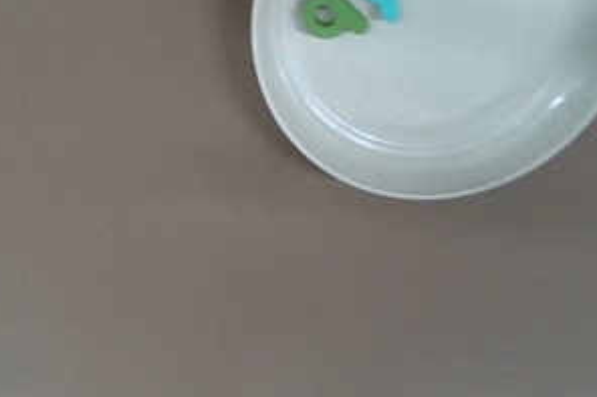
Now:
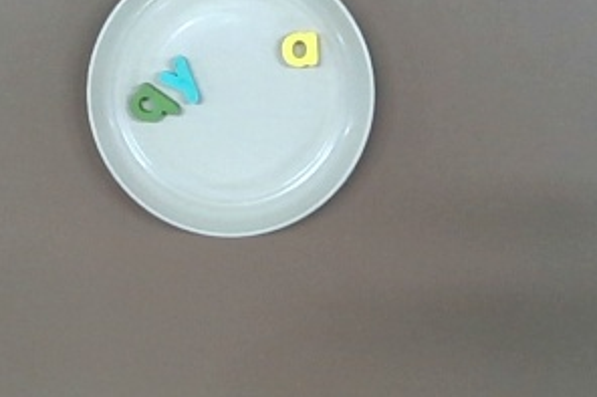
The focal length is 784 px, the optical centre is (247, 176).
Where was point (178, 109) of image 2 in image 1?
[363, 25]
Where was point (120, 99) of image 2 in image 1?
[288, 2]
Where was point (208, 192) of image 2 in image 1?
[379, 136]
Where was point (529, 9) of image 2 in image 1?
out of view
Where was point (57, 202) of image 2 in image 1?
[177, 125]
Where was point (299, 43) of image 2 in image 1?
out of view
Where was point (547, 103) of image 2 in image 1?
out of view
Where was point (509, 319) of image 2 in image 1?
out of view
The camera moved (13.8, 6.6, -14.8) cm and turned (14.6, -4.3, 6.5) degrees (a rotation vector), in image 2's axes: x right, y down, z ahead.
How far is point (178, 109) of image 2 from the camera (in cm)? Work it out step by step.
Same point in image 1: (363, 25)
Lens distortion: small
With the camera's turn undone = (363, 25) rotated by (-14.6, 4.3, -6.5) degrees = (415, 210)
Disparity in x = 415 - 178 = 237 px
Pixels from centre = 415 - 247 = 168 px
Depth = (focal length * move right - pixels from centre * move ahead) / disparity = (784 * 13.8 - 168 * (-14.8)) / 237 = (10819.2 - (-2486.4)) / 237 = 13305.6 / 237 = 56.1 cm
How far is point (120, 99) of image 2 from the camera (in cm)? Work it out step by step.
Same point in image 1: (288, 2)
Lens distortion: small
With the camera's turn undone = (288, 2) rotated by (-14.6, 4.3, -6.5) degrees = (337, 197)
Disparity in x = 337 - 120 = 217 px
Pixels from centre = 337 - 247 = 90 px
Depth = (focal length * move right - pixels from centre * move ahead) / disparity = (784 * 13.8 - 90 * (-14.8)) / 217 = (10819.2 - (-1332)) / 217 = 12151.2 / 217 = 56.0 cm
